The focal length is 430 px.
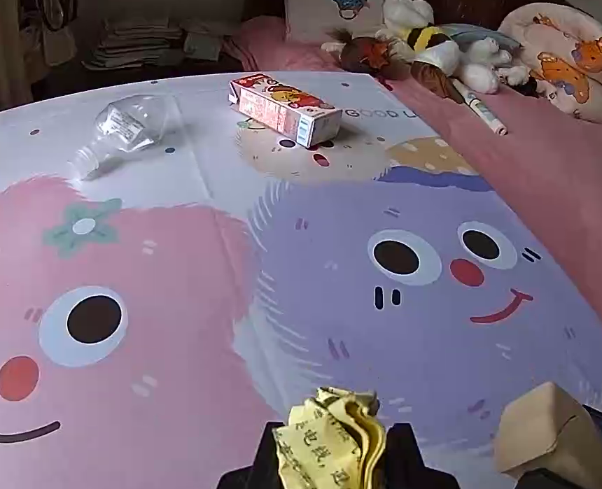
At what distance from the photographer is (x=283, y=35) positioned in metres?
1.175

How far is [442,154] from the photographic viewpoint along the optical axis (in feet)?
1.701

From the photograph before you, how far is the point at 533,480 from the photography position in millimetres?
108

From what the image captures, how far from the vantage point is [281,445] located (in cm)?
10.0

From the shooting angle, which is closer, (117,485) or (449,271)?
(117,485)

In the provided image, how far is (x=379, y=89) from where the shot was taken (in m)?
0.649

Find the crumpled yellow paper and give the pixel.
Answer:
(334, 471)

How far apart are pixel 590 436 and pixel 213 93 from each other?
1.841 feet

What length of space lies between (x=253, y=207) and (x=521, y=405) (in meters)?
0.294

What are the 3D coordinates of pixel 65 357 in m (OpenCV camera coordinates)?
(-0.158, 0.067, 0.248)

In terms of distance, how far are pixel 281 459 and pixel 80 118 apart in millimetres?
518

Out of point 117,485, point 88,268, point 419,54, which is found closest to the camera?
point 117,485

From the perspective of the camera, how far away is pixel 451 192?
1.491 ft

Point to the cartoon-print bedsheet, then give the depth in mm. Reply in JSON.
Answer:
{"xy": [89, 485], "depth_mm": 192}

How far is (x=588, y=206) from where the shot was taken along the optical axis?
814 millimetres

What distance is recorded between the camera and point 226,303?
30.0 centimetres

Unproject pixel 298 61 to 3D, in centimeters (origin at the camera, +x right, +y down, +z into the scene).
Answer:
(-1.3, -48.2, 106.0)

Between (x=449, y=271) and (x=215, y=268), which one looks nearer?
(x=215, y=268)

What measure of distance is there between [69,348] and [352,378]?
0.193m
